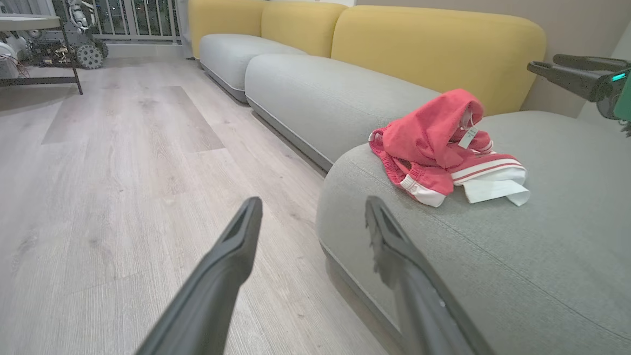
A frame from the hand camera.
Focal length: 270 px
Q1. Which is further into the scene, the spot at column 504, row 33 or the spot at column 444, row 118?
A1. spot at column 504, row 33

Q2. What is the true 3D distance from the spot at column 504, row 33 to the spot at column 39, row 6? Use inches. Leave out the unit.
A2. 146.5

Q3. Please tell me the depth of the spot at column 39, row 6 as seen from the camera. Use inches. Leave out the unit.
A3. 90.1

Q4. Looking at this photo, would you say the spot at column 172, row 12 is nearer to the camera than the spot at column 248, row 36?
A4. no

